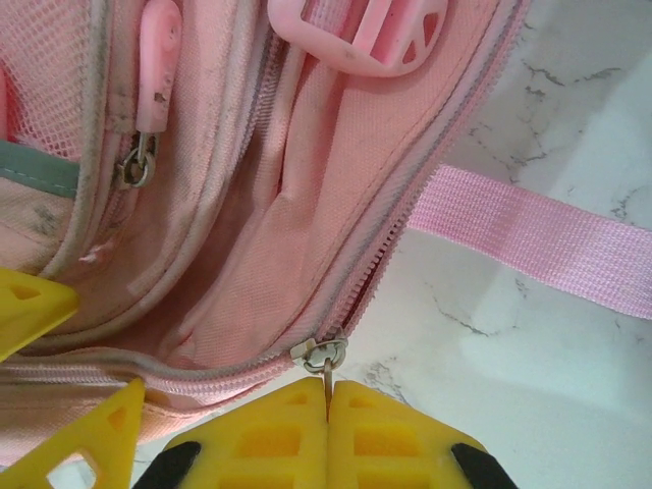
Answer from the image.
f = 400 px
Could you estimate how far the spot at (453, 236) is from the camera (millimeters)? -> 145
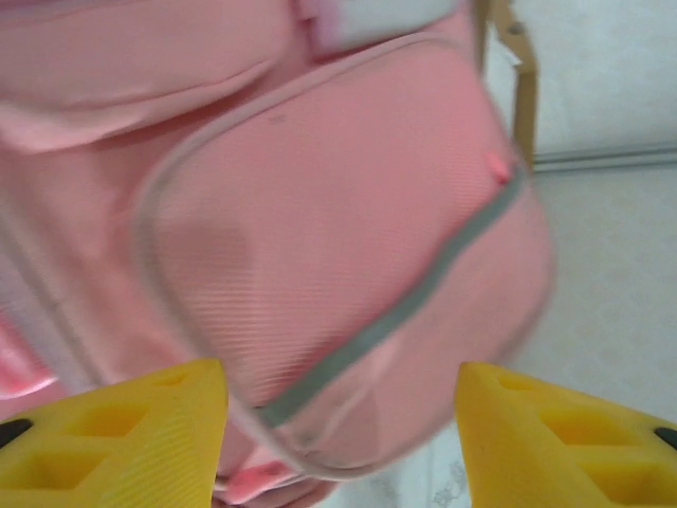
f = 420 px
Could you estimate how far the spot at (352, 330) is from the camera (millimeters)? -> 158
